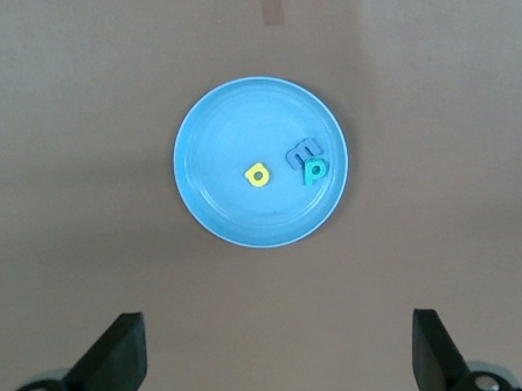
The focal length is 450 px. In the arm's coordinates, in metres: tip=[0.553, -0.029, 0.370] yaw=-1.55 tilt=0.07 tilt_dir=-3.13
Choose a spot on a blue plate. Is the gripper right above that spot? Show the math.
Blue plate: at (213, 203)
Going straight down, the gripper lands at: (301, 152)
Error right in the picture ≈ -0.106 m
Error up in the picture ≈ -0.059 m
Picture right, in the arm's axes = (cos(yaw), sin(yaw)) = (cos(-1.55), sin(-1.55)) = (0.021, -1.000)
Picture up, in the arm's axes = (-sin(yaw), cos(yaw)) = (1.000, 0.021)
Move = error right × picture right + error up × picture up = -0.106 × (0.021, -1.000) + (-0.059) × (1.000, 0.021) = (-0.061, 0.105) m
New position = tip + move = (0.553, -0.029) + (-0.061, 0.105) = (0.492, 0.076) m
Distance to move = √((-0.061)² + 0.105²) = 0.121 m
Lined up (within 0.02 m)? 0.121 ≥ 0.02, so no
